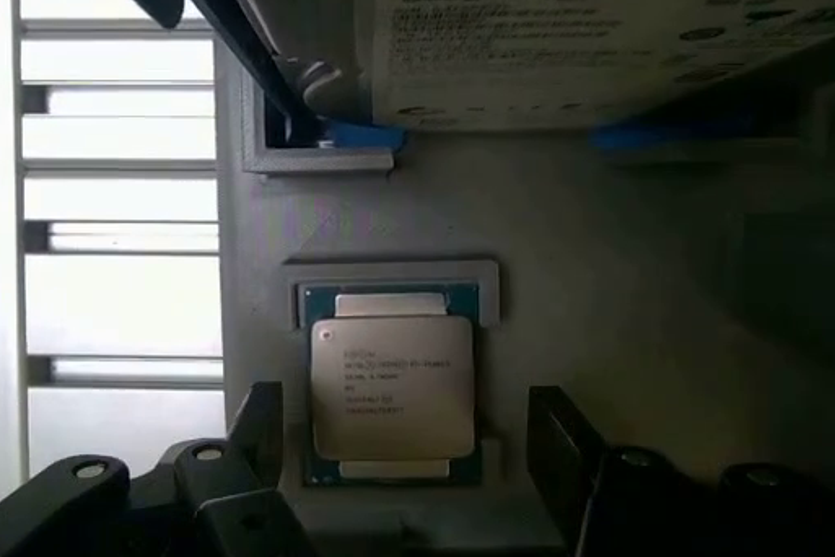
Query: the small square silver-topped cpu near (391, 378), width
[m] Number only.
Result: 0.042
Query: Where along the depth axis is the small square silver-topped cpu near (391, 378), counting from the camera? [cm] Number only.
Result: 16.5
